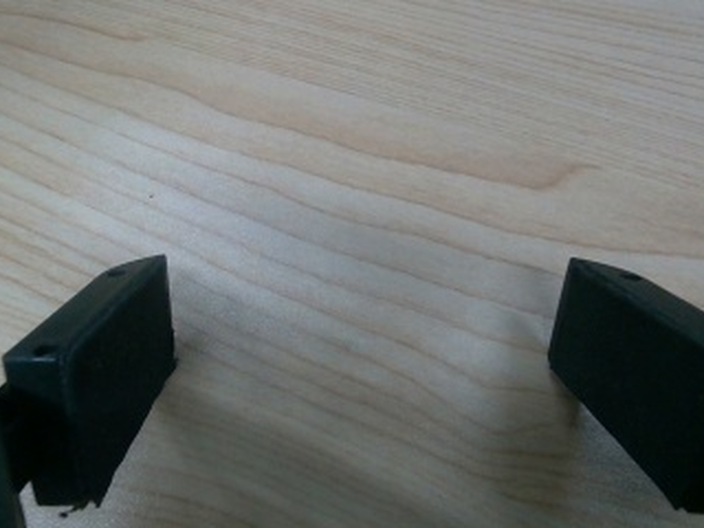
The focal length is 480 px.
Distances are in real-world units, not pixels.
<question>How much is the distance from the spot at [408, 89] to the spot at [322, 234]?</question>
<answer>5.4 centimetres.</answer>
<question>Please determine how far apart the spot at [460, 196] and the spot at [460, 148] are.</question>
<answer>1.6 centimetres.</answer>
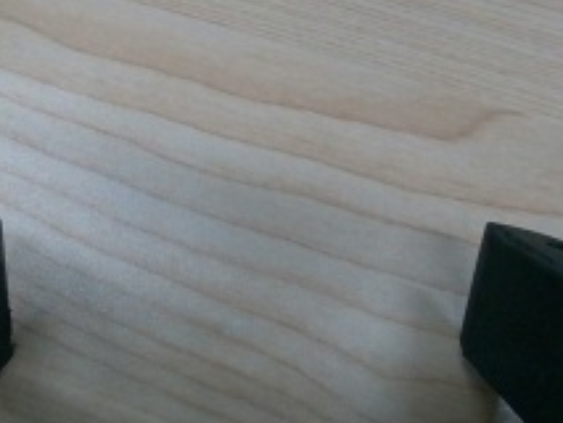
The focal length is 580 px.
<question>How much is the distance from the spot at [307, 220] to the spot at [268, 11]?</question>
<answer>5.7 centimetres.</answer>
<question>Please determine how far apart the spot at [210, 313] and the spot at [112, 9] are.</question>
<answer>8.0 centimetres.</answer>
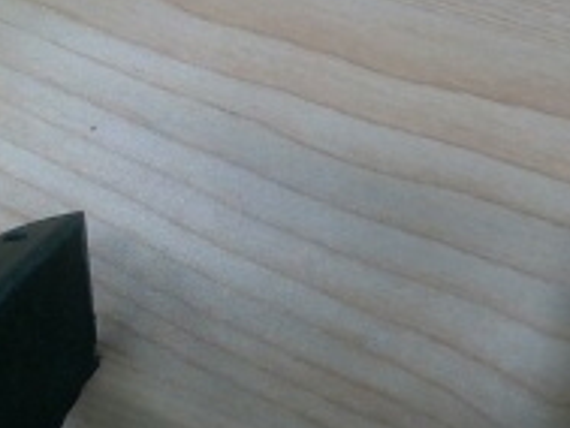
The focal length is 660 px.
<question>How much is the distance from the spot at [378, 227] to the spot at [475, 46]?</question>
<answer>4.5 centimetres.</answer>
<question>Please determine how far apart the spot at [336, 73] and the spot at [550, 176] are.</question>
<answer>4.3 centimetres.</answer>
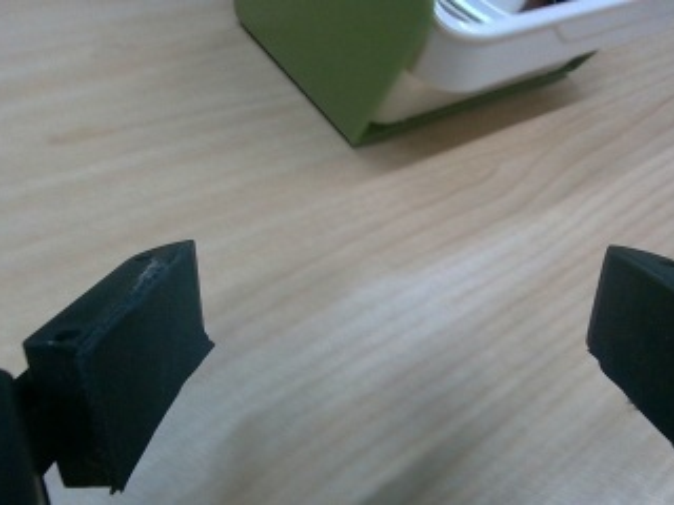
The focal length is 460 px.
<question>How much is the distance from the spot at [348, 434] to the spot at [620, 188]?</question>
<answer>15.1 centimetres.</answer>
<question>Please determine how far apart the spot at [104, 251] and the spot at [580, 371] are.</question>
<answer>15.2 centimetres.</answer>
